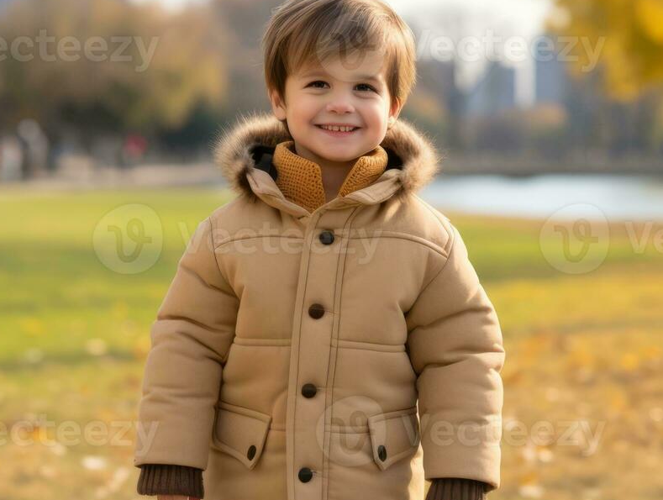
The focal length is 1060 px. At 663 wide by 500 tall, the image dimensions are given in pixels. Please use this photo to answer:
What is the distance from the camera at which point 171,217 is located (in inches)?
869

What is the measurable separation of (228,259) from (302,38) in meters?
0.53

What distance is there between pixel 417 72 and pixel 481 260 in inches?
461

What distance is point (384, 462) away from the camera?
2377 millimetres

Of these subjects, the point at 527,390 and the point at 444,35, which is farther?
the point at 444,35

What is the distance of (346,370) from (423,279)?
10.8 inches

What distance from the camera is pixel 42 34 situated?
1913 inches

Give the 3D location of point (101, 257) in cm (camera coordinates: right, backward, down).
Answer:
(-316, -1454, 10)

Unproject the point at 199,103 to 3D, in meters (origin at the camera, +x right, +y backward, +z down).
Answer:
(-8.01, -64.50, -8.88)

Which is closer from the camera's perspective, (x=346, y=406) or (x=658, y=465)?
(x=346, y=406)

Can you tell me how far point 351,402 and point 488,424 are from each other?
0.32 meters

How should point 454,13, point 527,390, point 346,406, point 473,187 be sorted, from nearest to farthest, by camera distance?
point 346,406 → point 527,390 → point 473,187 → point 454,13

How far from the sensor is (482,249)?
15.9 metres

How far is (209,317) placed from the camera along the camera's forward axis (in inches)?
97.5

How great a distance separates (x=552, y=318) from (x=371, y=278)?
7.30m

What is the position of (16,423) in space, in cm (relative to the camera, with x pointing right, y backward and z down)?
(-170, -572, 94)

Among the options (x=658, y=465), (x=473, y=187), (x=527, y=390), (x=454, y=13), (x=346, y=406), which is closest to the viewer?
(x=346, y=406)

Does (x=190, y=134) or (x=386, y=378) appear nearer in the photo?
(x=386, y=378)

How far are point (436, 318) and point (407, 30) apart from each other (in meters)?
0.69

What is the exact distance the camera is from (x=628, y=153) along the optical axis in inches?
2920

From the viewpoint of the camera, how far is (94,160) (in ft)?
197

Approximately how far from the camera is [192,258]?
8.12 ft

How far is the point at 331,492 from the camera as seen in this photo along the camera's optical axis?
2356 millimetres
